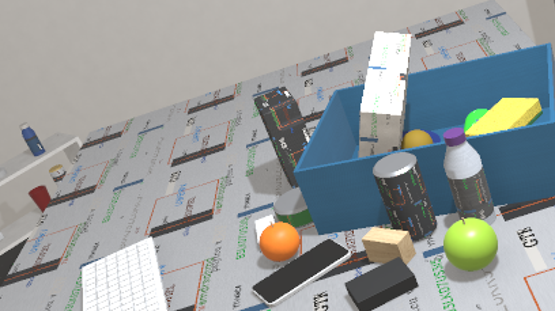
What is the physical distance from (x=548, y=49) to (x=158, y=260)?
75.5 cm

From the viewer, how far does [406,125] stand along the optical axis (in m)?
1.445

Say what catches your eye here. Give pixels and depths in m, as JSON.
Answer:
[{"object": "sponge", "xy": [508, 116], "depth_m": 1.181}, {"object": "can", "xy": [406, 194], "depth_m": 1.098}, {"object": "box", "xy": [385, 95], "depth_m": 1.167}]

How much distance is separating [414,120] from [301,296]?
1.525 feet

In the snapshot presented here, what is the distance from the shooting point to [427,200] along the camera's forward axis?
1123 millimetres

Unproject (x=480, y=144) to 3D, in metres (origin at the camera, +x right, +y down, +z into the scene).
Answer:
(0.290, -0.016, 1.098)

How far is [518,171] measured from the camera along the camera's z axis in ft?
3.615

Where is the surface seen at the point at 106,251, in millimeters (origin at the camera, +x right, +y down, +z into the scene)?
(-309, 177, 1486)

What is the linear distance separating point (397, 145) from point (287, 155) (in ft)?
0.852

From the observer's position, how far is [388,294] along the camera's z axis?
3.383 feet

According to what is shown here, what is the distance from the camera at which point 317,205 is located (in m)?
1.229

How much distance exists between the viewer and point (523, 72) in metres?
1.330

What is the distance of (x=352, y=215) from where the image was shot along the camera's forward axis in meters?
1.219

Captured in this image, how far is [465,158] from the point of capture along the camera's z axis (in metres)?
1.061

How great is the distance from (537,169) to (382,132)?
9.17 inches
